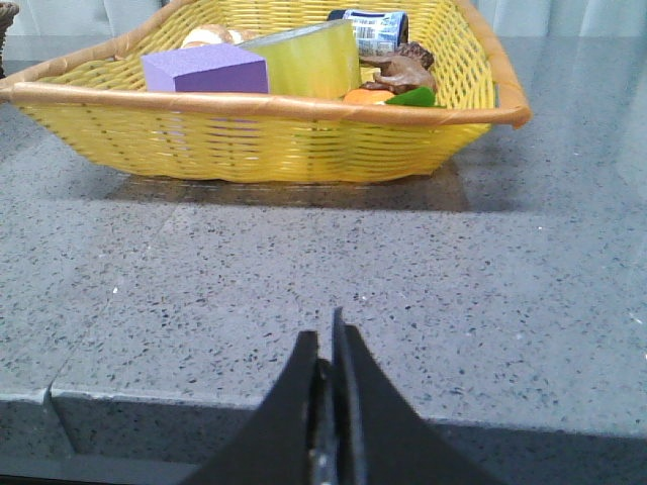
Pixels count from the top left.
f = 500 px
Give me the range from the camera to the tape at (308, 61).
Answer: 365 mm
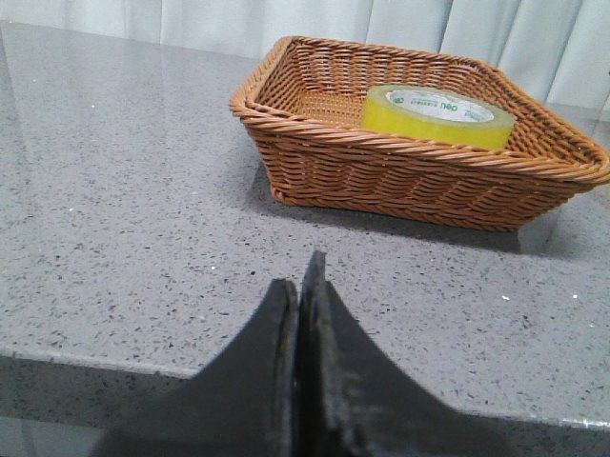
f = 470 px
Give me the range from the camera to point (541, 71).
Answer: 746 mm
